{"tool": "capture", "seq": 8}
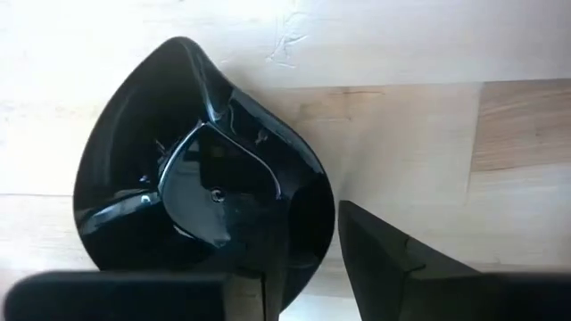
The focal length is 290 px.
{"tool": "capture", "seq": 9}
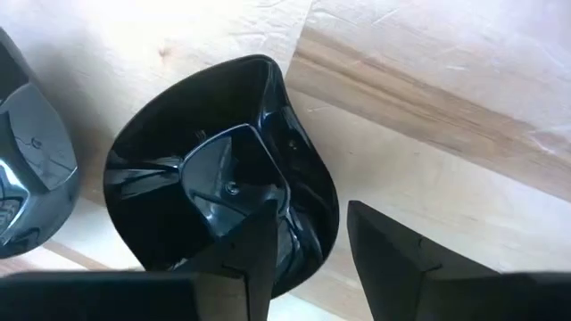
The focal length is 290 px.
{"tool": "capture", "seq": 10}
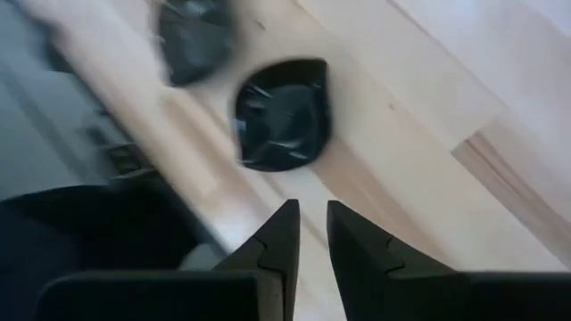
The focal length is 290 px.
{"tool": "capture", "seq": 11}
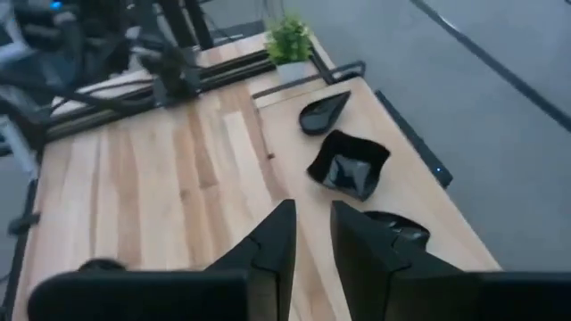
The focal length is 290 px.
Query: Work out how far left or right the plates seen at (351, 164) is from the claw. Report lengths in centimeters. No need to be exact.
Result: 8 centimeters right
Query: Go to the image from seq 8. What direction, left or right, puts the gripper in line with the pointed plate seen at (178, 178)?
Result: left
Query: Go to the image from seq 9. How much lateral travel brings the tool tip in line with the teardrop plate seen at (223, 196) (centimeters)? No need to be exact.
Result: 3 centimeters left
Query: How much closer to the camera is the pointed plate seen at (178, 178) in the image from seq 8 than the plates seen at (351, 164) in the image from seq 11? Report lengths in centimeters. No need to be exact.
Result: 31 centimeters
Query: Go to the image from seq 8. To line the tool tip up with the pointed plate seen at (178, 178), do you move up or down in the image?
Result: up
